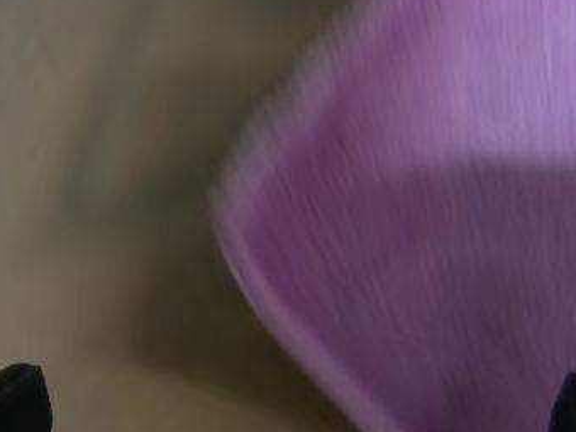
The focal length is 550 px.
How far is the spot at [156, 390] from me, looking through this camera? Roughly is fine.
15 cm.

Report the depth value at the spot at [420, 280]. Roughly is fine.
12 cm or so.

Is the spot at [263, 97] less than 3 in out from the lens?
no

